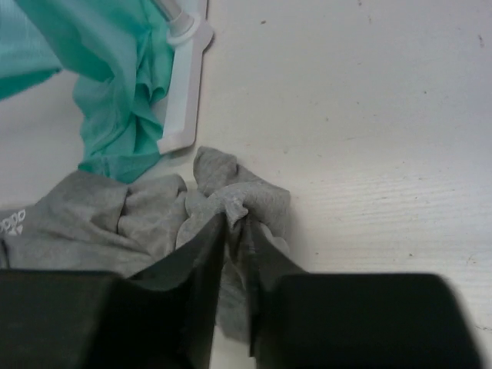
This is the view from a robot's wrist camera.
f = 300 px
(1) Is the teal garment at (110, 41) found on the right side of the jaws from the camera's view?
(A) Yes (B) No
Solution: B
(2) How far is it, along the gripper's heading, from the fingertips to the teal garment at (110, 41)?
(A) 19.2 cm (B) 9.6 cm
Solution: A
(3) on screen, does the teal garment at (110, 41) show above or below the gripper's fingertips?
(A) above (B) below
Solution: A
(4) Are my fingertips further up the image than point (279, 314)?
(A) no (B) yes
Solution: B
